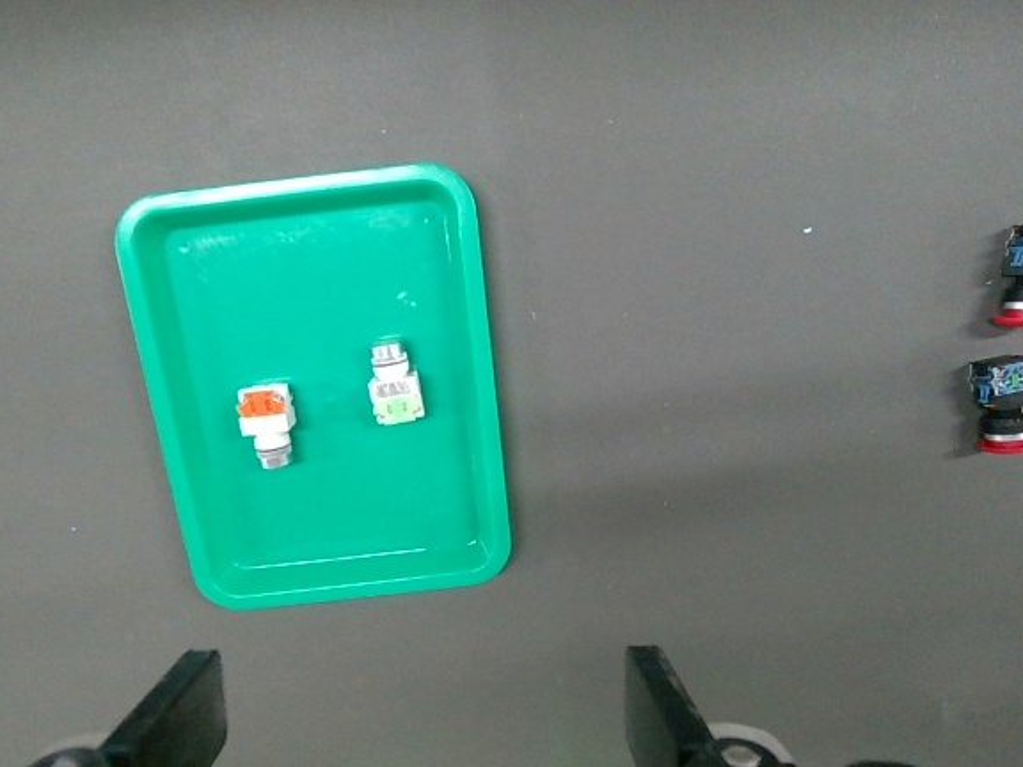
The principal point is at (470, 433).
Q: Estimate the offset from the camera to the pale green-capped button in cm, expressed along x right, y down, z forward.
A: (-5.6, -3.9, 52.4)
